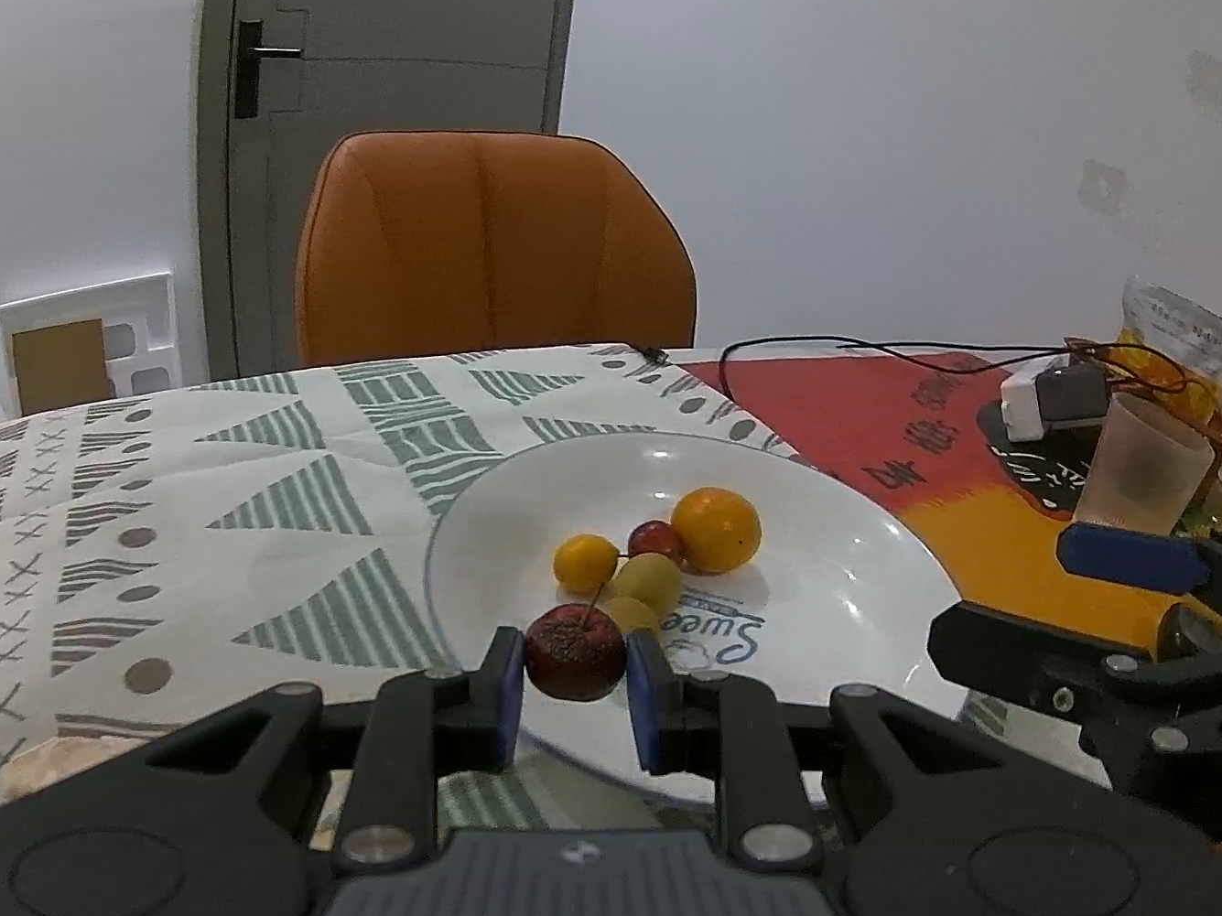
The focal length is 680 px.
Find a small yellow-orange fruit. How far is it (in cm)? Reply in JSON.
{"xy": [582, 561], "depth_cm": 26.3}
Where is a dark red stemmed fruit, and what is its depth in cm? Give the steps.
Location: (575, 651)
Edges: (574, 602), (574, 702)
Apparent size = 702 - 602 = 100 px
Actual size ≈ 2.1 cm
Distance = focal length · actual size / apparent size = 680 · 2.1 / 100 = 14.3 cm
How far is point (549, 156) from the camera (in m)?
0.74
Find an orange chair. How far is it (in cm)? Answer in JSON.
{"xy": [492, 246], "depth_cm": 73.1}
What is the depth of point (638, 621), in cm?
23.1
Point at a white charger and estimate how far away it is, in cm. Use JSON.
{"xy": [1053, 402], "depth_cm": 47.0}
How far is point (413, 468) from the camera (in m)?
0.34
